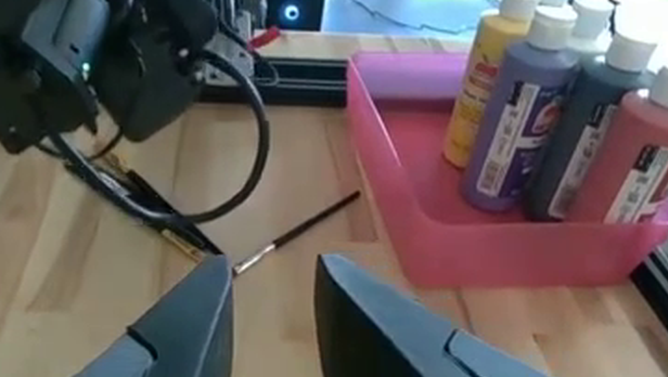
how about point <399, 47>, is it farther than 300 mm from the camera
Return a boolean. True
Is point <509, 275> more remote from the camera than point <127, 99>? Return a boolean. True
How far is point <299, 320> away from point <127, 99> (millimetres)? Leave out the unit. 185
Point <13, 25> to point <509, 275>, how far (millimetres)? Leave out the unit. 356
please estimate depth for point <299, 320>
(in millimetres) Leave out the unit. 408
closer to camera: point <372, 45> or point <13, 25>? point <13, 25>
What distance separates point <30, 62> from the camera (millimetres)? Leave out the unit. 273
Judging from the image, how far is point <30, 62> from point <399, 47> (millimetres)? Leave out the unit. 560
